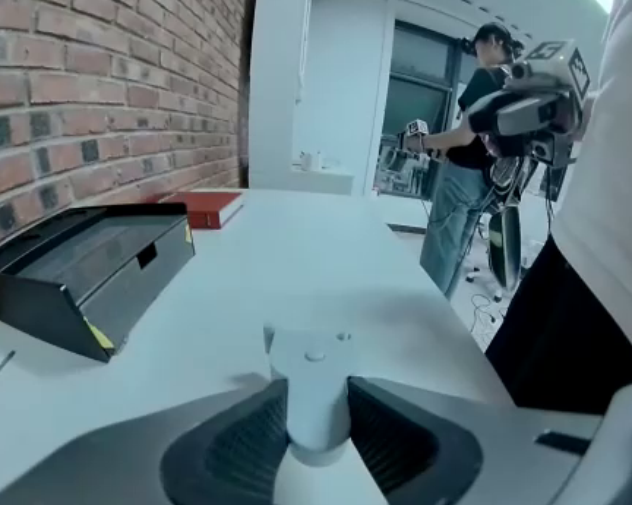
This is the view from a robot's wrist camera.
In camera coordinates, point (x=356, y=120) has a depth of 217 cm.
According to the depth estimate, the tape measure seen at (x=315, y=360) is 12 cm from the camera.
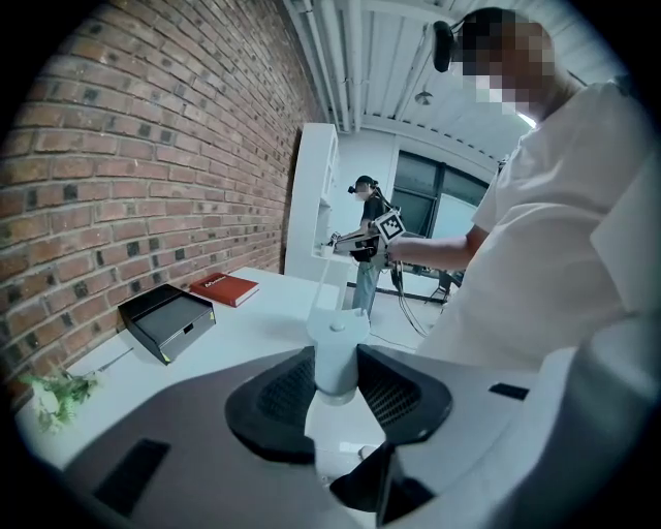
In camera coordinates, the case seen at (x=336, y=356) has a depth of 11 cm.
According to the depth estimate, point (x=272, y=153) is 89 cm from the camera.
